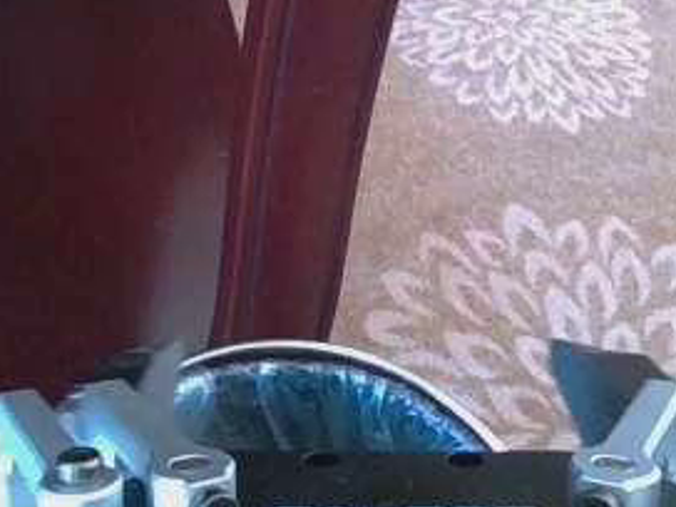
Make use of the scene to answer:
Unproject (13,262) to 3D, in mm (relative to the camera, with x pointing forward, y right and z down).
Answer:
(665, -221, 5)

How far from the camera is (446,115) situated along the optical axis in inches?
36.47

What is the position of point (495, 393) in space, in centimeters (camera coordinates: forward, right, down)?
(76.3, 12.1, 10.6)

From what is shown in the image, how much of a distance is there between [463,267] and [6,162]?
377mm

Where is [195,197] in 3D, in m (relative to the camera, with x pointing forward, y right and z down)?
(0.732, -0.107, -0.043)

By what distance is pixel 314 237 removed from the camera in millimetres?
553

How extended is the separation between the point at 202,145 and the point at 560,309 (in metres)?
0.325

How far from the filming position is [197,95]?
2.591 feet

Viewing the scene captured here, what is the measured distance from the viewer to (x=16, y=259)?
2.188 feet

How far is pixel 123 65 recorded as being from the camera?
0.786 meters

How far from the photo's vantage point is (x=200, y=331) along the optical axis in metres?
0.664

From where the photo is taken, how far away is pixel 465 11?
1.028 m

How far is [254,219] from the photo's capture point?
53.4 cm

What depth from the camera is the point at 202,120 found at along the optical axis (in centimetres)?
77.5

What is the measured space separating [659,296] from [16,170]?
0.544 m
